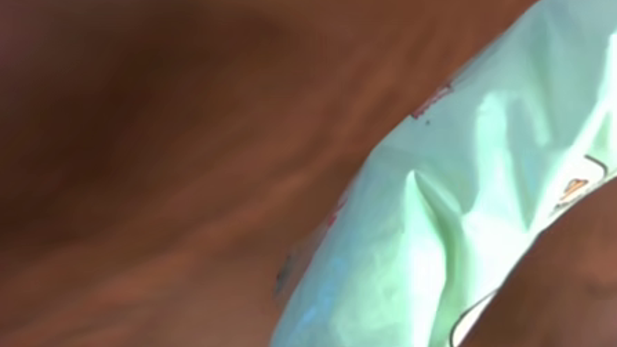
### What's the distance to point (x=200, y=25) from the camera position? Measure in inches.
11.4 inches

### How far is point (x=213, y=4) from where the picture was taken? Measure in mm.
299 millimeters

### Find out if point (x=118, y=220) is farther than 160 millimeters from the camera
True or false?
true

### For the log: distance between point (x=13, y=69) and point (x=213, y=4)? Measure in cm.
11.8 centimeters

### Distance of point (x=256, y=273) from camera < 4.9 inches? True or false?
false

